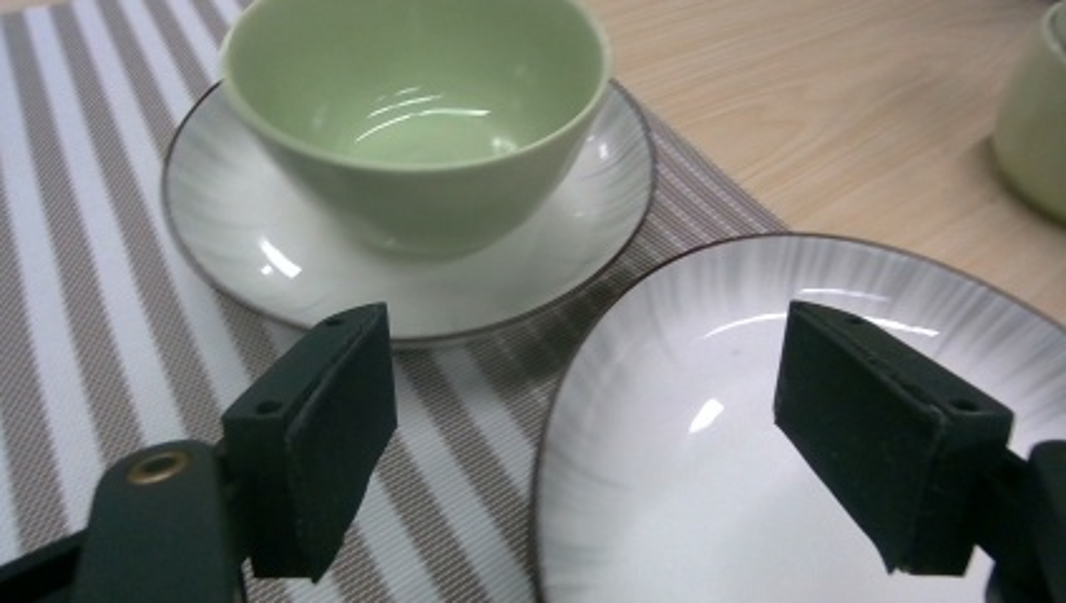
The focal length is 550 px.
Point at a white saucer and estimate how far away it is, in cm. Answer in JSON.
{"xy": [267, 247], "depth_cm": 21.0}
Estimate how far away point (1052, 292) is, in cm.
23.0
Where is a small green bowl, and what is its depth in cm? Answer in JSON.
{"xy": [416, 101], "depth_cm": 23.3}
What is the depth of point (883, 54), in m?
0.334
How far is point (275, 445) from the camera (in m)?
0.060
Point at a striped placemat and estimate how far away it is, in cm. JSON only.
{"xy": [131, 347], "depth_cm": 18.9}
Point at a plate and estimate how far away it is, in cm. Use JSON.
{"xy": [690, 513], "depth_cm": 15.9}
